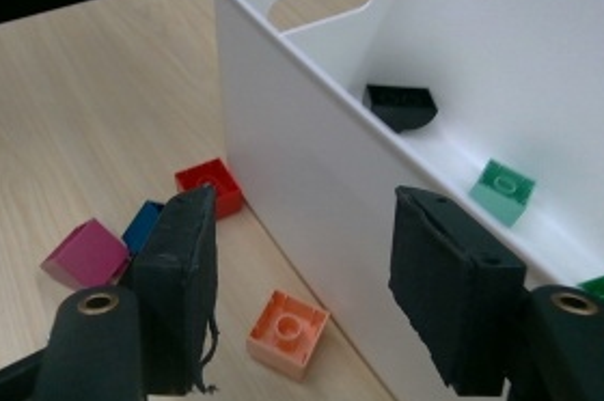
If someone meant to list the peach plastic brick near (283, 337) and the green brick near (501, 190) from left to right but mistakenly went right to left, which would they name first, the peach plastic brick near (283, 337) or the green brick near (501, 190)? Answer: the green brick
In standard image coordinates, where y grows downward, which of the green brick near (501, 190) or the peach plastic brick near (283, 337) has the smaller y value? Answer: the green brick
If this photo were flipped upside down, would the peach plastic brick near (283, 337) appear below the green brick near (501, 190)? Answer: no
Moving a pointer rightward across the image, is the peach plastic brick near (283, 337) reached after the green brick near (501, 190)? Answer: no
